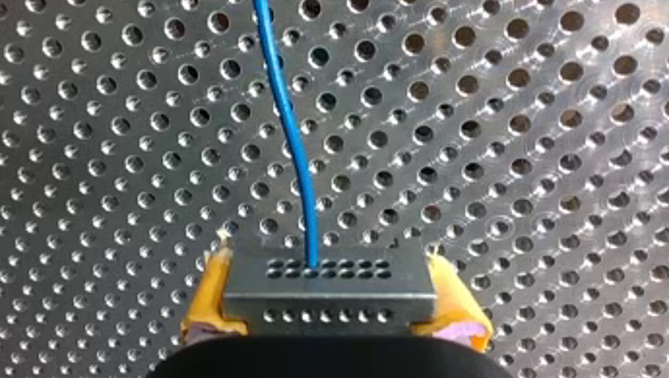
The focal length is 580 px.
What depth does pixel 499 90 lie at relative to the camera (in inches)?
9.63

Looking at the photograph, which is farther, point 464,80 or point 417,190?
point 417,190

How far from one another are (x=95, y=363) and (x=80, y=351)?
12mm

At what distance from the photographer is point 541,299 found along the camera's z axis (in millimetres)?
290

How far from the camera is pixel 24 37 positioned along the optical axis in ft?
0.858

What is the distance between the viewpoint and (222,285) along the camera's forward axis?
0.132 meters

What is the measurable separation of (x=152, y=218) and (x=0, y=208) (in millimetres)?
84

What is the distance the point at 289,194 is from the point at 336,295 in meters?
0.164

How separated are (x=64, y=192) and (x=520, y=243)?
0.748ft

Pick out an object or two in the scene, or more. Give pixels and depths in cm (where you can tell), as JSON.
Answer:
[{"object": "connector", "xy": [328, 285], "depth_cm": 12.1}, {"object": "blue cable", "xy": [289, 117]}]

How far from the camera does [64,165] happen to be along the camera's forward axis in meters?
0.290

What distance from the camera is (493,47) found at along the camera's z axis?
237 millimetres

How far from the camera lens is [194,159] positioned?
0.278 meters

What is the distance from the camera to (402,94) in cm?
25.1

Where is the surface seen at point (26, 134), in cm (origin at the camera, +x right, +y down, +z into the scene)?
(-15.1, -2.7, 28.4)

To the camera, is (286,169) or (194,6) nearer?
(194,6)

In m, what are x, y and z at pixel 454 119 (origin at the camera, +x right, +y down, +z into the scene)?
(0.052, -0.030, 0.253)

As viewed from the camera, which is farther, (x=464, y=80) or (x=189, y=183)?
(x=189, y=183)
